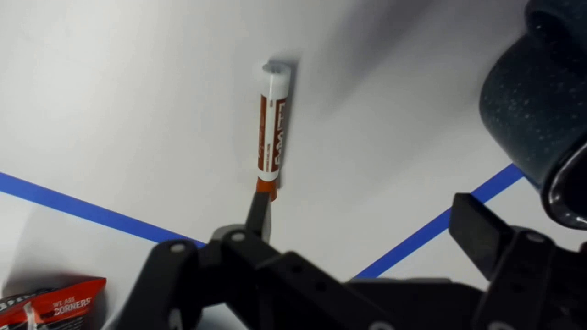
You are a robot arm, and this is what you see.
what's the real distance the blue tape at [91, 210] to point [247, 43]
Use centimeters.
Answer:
21.4 cm
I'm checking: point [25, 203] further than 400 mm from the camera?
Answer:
no
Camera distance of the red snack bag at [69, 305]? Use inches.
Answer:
13.8 in
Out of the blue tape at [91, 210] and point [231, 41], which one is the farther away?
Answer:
the blue tape at [91, 210]
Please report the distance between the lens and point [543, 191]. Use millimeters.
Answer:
171 mm
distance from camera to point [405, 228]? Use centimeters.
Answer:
34.3 cm
